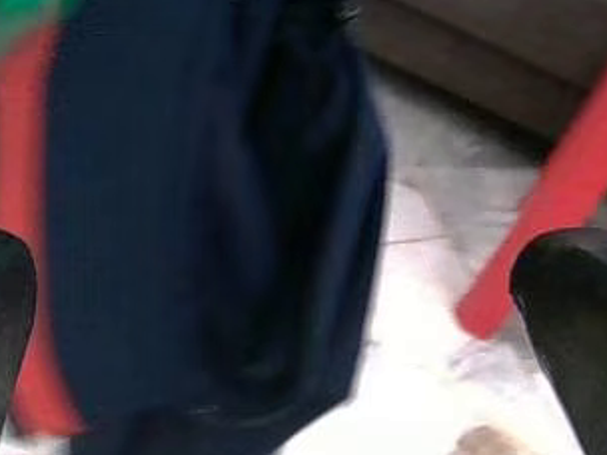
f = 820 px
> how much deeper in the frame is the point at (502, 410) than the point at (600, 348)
~951 mm.
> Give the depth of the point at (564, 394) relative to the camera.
~96 mm.
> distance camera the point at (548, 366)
~100 mm.
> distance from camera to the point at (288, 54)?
~231 mm.
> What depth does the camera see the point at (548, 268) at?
~99 mm.
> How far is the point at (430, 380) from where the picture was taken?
~1046 mm.
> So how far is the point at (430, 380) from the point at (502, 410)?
~94 mm.
